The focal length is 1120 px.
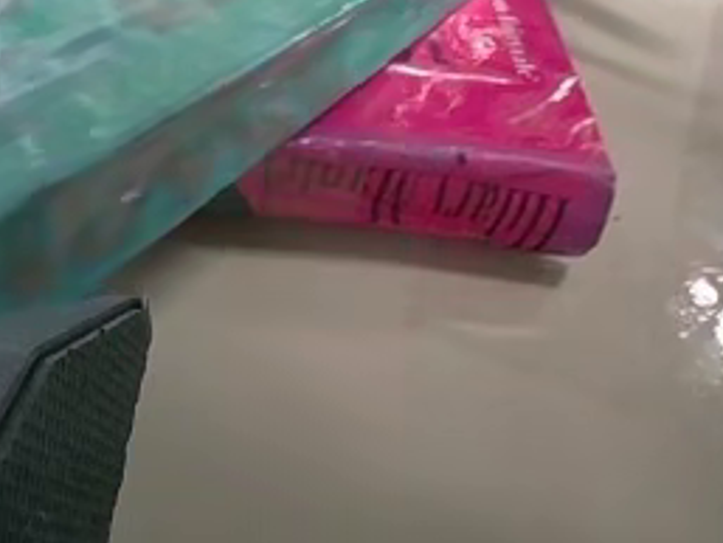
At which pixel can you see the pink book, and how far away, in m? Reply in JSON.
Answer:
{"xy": [448, 144], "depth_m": 0.206}

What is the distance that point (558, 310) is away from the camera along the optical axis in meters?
0.21

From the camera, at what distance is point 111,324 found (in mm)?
89

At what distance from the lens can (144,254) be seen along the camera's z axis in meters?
0.20

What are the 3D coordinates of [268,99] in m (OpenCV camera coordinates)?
(-0.015, -0.028, 0.183)

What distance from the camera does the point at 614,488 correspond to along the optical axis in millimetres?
188

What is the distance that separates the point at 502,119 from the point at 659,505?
0.08 m

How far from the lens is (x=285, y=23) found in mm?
182

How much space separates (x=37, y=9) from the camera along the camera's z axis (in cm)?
16.7

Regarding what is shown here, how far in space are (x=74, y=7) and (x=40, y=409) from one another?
0.354ft

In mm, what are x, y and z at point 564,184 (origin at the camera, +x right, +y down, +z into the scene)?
(39, -17, 211)

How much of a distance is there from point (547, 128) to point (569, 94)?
0.01m

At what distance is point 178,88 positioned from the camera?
16.3cm

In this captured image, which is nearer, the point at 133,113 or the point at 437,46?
the point at 133,113

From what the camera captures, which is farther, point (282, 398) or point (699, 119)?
point (699, 119)

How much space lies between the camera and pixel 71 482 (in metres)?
0.08

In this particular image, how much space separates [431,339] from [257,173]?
43 mm
